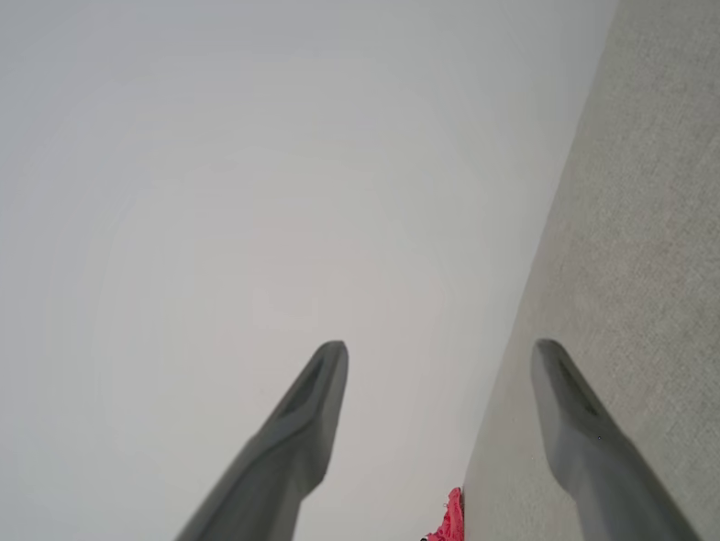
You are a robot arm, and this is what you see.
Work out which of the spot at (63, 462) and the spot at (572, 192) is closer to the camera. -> the spot at (572, 192)
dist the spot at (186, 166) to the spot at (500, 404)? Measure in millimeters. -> 436 millimeters
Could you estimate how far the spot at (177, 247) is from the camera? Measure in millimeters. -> 594 millimeters
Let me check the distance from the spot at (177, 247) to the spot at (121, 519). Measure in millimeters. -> 540 millimeters
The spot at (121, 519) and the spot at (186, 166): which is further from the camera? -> the spot at (121, 519)
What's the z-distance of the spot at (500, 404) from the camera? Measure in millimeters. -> 455 millimeters
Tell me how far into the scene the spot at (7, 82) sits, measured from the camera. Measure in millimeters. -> 506 millimeters
